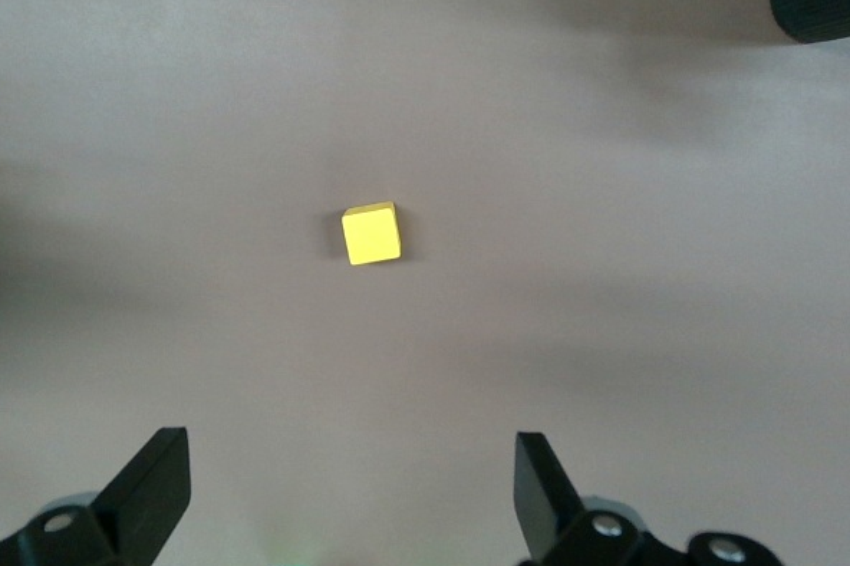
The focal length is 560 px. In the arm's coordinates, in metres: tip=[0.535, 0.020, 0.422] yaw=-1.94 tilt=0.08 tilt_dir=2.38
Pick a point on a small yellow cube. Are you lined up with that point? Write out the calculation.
Small yellow cube: pixel (369, 226)
Going straight down, the gripper lands at: (390, 233)
Error right in the picture ≈ -0.019 m
Error up in the picture ≈ 0.008 m
Picture right, in the arm's axes = (cos(yaw), sin(yaw)) = (cos(-1.94), sin(-1.94)) = (-0.361, -0.933)
Picture up, in the arm's axes = (-sin(yaw), cos(yaw)) = (0.933, -0.361)
Move = error right × picture right + error up × picture up = -0.019 × (-0.361, -0.933) + 0.008 × (0.933, -0.361) = (0.014, 0.015) m
Goal = tip + move = (0.535, 0.020) + (0.014, 0.015) = (0.549, 0.035) m
Length of the move = √(0.014² + 0.015²) = 0.021 m
Lined up (within 0.02 m)? 0.021 ≥ 0.02, so no
